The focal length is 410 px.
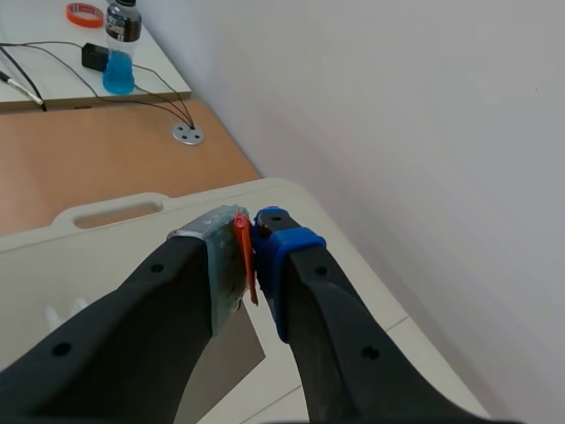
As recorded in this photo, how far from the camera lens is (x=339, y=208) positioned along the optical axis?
0.785 m

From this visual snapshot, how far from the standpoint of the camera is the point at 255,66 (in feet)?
2.857

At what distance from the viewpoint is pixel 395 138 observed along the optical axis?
2.137 ft

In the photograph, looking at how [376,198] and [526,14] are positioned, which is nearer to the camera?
[526,14]

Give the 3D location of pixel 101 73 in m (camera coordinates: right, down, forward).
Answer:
(-0.429, -0.330, 0.979)

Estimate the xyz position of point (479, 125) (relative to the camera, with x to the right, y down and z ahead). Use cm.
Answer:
(26.3, -11.6, 54.3)

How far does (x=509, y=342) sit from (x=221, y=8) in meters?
0.857

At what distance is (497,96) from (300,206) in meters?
0.297

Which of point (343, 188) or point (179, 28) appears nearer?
point (343, 188)

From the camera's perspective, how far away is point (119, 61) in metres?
0.924

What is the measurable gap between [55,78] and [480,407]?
1.002 metres

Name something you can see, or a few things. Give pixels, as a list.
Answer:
- grey metal plate [224,366]
- thin orange handle [245,246]

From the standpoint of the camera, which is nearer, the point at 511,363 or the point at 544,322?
the point at 544,322

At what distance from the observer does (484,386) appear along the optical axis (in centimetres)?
62.9

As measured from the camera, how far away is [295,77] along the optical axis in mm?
788

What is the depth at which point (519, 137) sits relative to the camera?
0.508 meters

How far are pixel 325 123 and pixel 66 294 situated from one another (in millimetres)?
520

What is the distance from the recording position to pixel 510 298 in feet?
1.850
